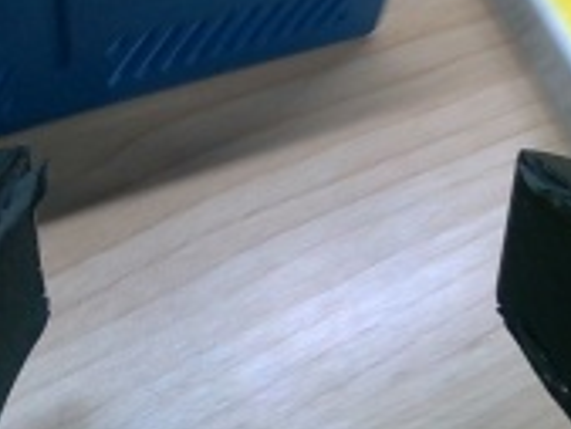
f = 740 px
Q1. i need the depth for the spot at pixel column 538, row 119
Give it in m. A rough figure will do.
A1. The spot at pixel column 538, row 119 sits about 0.19 m away.

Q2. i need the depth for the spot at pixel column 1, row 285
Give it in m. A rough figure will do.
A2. The spot at pixel column 1, row 285 sits about 0.08 m away.

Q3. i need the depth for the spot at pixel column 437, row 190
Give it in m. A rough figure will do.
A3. The spot at pixel column 437, row 190 sits about 0.17 m away.

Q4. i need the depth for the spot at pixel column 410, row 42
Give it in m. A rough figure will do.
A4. The spot at pixel column 410, row 42 sits about 0.20 m away.

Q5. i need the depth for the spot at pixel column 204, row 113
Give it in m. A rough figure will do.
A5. The spot at pixel column 204, row 113 sits about 0.17 m away.

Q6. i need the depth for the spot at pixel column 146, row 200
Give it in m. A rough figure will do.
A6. The spot at pixel column 146, row 200 sits about 0.16 m away.

